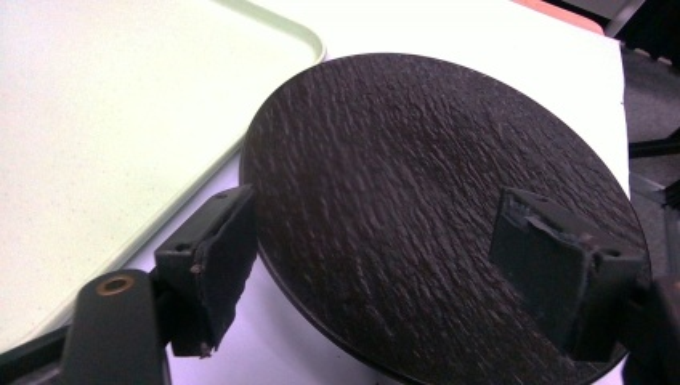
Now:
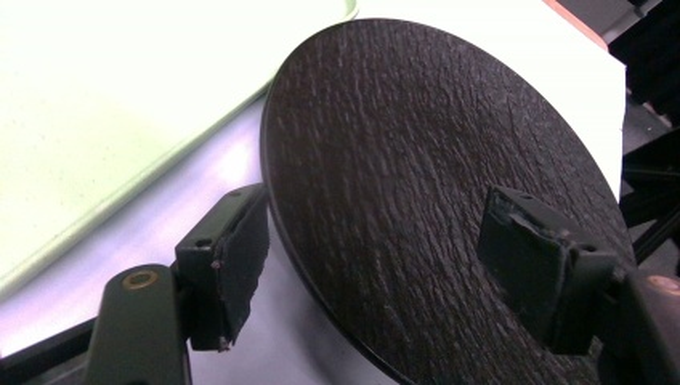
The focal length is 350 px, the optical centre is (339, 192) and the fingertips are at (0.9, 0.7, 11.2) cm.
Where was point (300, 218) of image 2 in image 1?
[279, 239]
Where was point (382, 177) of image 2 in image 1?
[360, 193]
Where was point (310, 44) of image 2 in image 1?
[279, 93]
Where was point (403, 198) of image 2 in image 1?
[382, 208]
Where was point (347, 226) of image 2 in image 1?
[327, 240]
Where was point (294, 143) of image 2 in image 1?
[271, 177]
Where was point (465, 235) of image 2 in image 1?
[450, 232]
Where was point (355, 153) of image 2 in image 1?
[331, 176]
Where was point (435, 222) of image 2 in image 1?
[417, 224]
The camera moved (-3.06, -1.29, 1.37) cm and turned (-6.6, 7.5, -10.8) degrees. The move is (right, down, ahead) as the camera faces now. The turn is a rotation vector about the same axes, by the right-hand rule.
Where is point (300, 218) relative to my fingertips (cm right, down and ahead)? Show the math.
Match in image 1: (279, 239)
Lens distortion: small
Corrected for the turn = (279, 239) rotated by (6.6, -7.5, 10.8) degrees = (227, 183)
Disparity in x = 227 - 300 = -73 px
Pixels from centre = 227 - 339 = -112 px
Depth = (focal length × move right - pixels from centre × move ahead) / disparity = (350 × (-3.06) - (-112) × 1.37) / (-73) = (-1071 - (-153.44)) / (-73) = -917.56 / (-73) = 12.6 cm
Right of the camera = (x - centre x) × depth / focal length = (300 - 339) × 12.6 / 350 = -1.4 cm
Down from the camera = (y - centre y) × depth / focal length = (218 - 192) × 12.6 / 350 = 0.9 cm
From the fingertips = (right, down, depth) - fingertips = (-1.4, 0.9, 12.6) - (0.9, 0.7, 11.2) = (-2.3, 0.2, 1.4) cm
Between the fingers? maybe
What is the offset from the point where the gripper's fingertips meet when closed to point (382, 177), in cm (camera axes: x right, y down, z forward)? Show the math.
Match in image 1: (360, 193)
Lens distortion: small
Corrected for the turn = (360, 193) rotated by (6.6, -7.5, 10.8) degrees = (318, 152)
Disparity in x = 318 - 382 = -64 px
Pixels from centre = 318 - 339 = -21 px
Depth = (focal length × move right - pixels from centre × move ahead) / disparity = (350 × (-3.06) - (-21) × 1.37) / (-64) = (-1071 - (-28.77)) / (-64) = -1042.23 / (-64) = 16.3 cm
Right of the camera = (x - centre x) × depth / focal length = (382 - 339) × 16.3 / 350 = 2.0 cm
Down from the camera = (y - centre y) × depth / focal length = (177 - 192) × 16.3 / 350 = -0.7 cm
From the fingertips = (right, down, depth) - fingertips = (2.0, -0.7, 16.3) - (0.9, 0.7, 11.2) = (1.1, -1.4, 5.1) cm
Between the fingers? no
